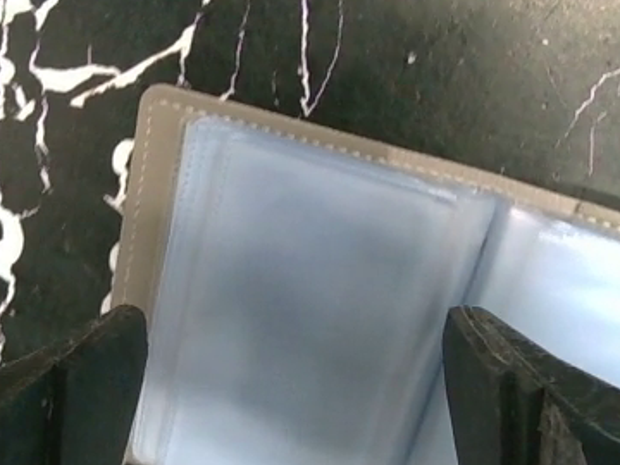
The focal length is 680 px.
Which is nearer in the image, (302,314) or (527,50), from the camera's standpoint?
(527,50)

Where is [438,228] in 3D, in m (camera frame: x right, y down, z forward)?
(0.030, -0.001, 0.157)

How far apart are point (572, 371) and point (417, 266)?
61 millimetres

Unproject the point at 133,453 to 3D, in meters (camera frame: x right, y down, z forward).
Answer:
(-0.049, 0.062, 0.190)

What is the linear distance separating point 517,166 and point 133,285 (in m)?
0.100

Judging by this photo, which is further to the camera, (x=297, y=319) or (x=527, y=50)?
(x=297, y=319)

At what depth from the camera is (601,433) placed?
0.244 feet

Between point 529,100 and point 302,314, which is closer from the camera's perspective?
point 529,100

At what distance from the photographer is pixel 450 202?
15.5 cm

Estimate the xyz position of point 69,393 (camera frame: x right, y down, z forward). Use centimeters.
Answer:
(-3.6, 2.4, 10.2)

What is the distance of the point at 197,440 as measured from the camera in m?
0.184

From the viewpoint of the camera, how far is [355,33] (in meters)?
0.150

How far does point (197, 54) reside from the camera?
0.158m

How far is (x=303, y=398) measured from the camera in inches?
6.85

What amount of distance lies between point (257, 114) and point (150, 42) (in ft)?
0.098

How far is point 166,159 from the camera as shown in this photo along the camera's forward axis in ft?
0.545

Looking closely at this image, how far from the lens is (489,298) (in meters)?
0.158

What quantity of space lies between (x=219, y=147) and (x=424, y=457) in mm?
94

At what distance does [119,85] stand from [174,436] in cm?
9.4

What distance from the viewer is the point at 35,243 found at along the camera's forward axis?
180mm

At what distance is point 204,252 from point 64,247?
0.039 m
